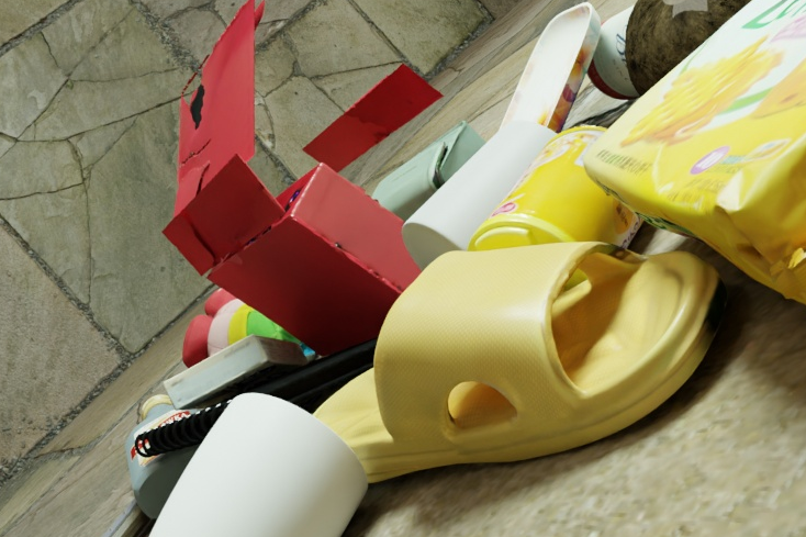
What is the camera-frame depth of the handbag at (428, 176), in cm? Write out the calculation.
Edge pixels: (386, 208), (471, 126)
Actual span across the line of sight ≈ 12.0 cm
Span in pixels = sqrt((471 - 386)^2 + (208 - 126)^2) = 118 px
Focal length ≈ 1010 px
Distance from the camera = focal length * actual span / span in pixels = 1010 * 12.0 / 118 = 102.7 cm
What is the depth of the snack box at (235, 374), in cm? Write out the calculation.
Edge pixels: (168, 397), (298, 344)
Actual span across the line of sight ≈ 11.4 cm
Span in pixels = sqrt((298 - 168)^2 + (397 - 344)^2) = 140 px
Distance from the camera = focal length * actual span / span in pixels = 1010 * 11.4 / 140 = 82.2 cm
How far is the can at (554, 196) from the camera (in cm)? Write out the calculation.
Edge pixels: (480, 225), (641, 225)
Actual span across the line of sight ≈ 8.4 cm
Span in pixels = 641 - 480 = 161 px
Distance from the camera = focal length * actual span / span in pixels = 1010 * 8.4 / 161 = 52.7 cm
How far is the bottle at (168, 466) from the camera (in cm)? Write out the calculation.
Edge pixels: (195, 410), (139, 508)
Actual span across the line of sight ≈ 9.3 cm
Span in pixels = sqrt((195 - 139)^2 + (508 - 410)^2) = 113 px
Distance from the camera = focal length * actual span / span in pixels = 1010 * 9.3 / 113 = 83.1 cm
